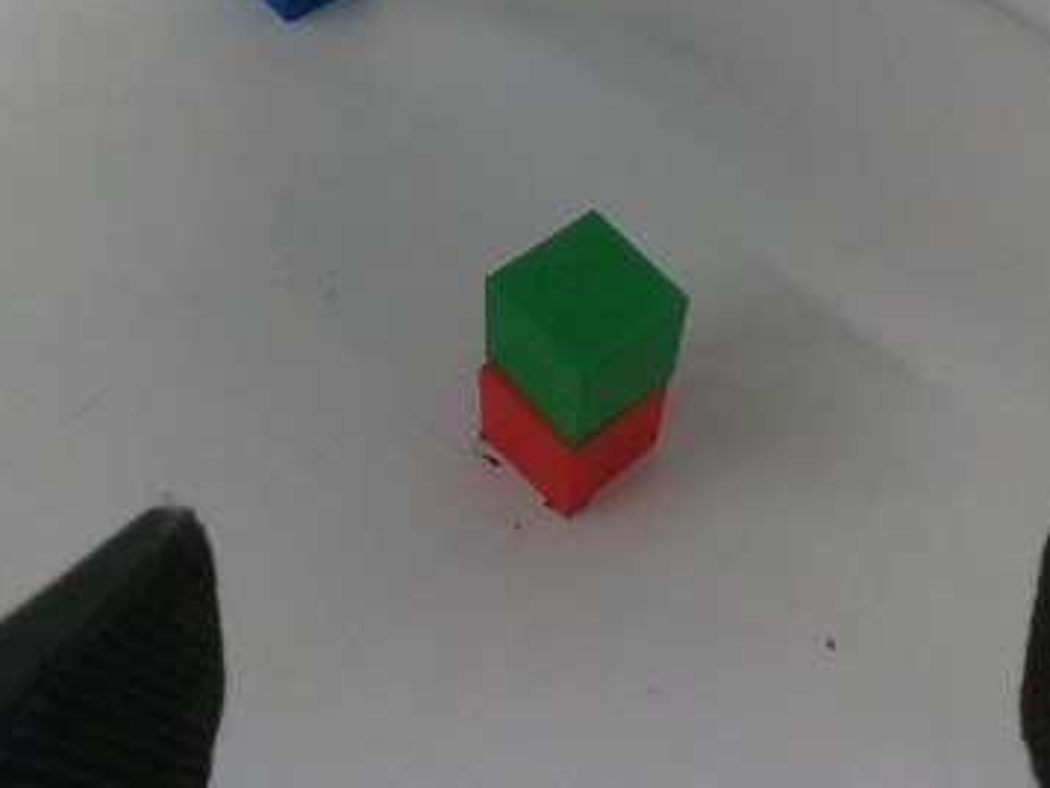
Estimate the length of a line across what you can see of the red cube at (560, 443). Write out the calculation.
True size ≈ 6.5 cm
Endpoints: (479, 434), (646, 453)
Size in pixels = √((646 - 479)² + (453 - 434)²) = 168 px
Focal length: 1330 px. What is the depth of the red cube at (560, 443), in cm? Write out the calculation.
Depth = focal length × true size / size in pixels = 1330 × 6.5 / 168 = 51.5 cm
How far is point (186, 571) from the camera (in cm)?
10.6
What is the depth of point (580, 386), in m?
0.436
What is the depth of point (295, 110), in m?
0.619
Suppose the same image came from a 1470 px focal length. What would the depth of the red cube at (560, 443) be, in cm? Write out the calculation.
Depth = focal length × true size / size in pixels = 1470 × 6.5 / 168 = 56.9 cm
